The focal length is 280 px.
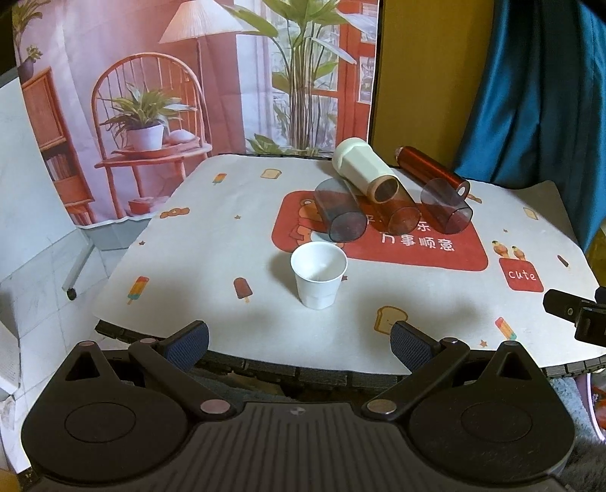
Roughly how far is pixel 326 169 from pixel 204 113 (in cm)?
41.7

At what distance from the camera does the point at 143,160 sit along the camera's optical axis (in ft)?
2.566

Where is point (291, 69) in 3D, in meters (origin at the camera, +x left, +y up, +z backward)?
(0.027, 0.503, -0.631)

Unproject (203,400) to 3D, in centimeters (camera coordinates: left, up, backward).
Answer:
(2.5, -3.6, -6.3)

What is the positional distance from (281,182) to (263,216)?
0.118 m

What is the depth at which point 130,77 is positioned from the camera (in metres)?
0.579

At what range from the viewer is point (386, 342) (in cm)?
31.2

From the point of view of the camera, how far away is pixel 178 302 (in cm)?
34.7

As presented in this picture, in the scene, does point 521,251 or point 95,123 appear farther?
point 95,123

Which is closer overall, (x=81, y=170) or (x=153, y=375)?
(x=153, y=375)

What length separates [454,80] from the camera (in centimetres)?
51.3

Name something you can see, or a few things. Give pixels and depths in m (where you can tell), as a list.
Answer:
- smoky clear tumbler [340,216]
- cream faceted cup [364,170]: 0.480 m
- glossy red tube [432,172]
- printed tablecloth [227,246]: 0.422 m
- white paper cup [319,274]

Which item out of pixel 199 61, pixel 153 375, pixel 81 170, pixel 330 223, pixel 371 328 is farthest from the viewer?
pixel 81 170

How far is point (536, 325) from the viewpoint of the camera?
306mm

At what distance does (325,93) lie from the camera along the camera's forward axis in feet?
2.245

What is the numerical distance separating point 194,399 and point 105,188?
3.522 ft

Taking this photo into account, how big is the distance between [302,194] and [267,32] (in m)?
0.468

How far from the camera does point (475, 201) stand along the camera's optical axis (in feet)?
1.723
